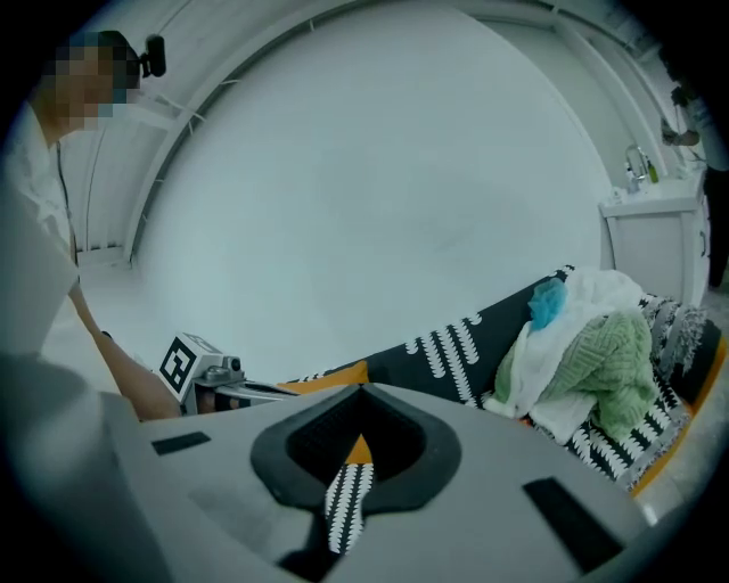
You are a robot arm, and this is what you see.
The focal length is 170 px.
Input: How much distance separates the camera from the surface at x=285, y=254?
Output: 70.0cm
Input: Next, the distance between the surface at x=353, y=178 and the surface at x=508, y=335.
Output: 81.2cm
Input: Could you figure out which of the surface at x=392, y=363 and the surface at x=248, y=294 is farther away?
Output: the surface at x=248, y=294
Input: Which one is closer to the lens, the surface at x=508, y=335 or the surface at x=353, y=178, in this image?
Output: the surface at x=508, y=335
